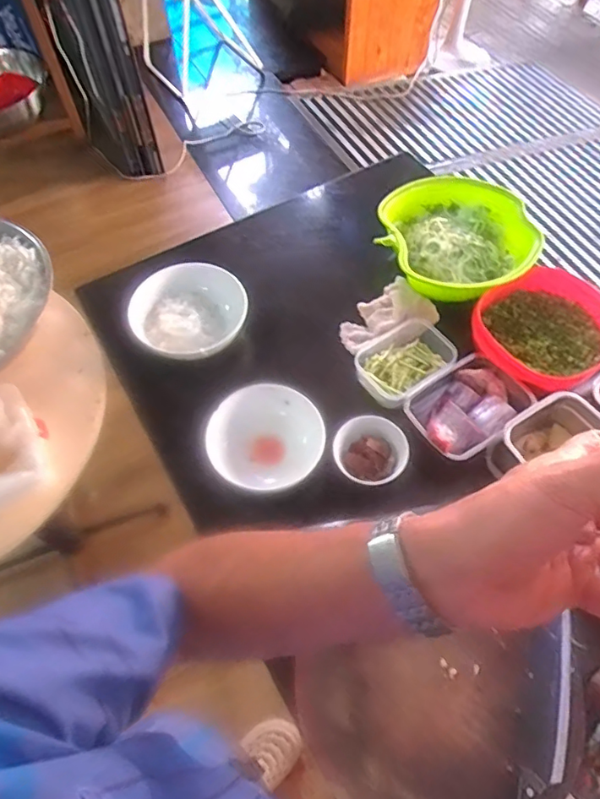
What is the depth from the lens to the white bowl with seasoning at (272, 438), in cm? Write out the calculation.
Edge pixels: (203, 438), (326, 438)
Physical size parallel to the image plane ~ 18.3 cm
Size in the image = 326 - 203 = 123 px
Focal length ~ 540 px
Distance = focal length * physical size / size in the image = 540 * 18.3 / 123 = 80.3 cm
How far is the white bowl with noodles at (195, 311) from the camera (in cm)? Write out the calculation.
Edge pixels: (126, 311), (247, 311)
Physical size parallel to the image plane ~ 20.7 cm
Size in the image = 247 - 126 = 121 px
Distance = focal length * physical size / size in the image = 540 * 20.7 / 121 = 92.4 cm
